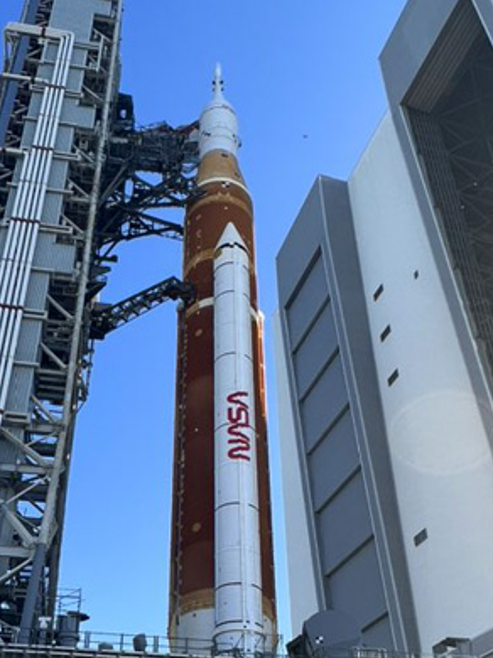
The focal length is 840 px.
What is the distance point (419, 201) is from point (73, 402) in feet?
78.6

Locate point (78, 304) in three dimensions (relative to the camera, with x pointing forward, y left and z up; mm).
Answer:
(43106, 8591, 1199)

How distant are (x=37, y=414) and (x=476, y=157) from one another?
33.4 meters

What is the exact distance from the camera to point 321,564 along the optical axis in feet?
176

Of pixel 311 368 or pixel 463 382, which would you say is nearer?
pixel 463 382

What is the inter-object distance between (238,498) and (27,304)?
592 inches

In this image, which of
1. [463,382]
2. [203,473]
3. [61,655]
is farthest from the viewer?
[463,382]

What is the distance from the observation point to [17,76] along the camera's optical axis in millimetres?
50101

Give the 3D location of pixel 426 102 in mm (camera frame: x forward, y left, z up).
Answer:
(54592, -10812, 13523)

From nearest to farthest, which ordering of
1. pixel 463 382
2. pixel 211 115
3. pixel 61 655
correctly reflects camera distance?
1. pixel 61 655
2. pixel 463 382
3. pixel 211 115

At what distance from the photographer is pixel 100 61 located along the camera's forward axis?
2100 inches

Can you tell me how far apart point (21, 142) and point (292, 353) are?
85.6ft

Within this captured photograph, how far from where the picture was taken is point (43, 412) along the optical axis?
130 ft

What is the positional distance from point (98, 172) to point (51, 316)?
9.02m

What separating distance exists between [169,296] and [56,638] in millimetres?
22115

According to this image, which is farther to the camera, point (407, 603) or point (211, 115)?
point (211, 115)

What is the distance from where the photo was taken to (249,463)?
36448mm

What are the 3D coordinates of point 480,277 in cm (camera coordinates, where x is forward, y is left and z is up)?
(4935, -1312, 273)

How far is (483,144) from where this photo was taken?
185 ft

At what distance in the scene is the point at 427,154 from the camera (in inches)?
2102

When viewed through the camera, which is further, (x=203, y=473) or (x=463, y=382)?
(x=463, y=382)

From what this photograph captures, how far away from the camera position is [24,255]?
4265 centimetres

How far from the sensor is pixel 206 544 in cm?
3550
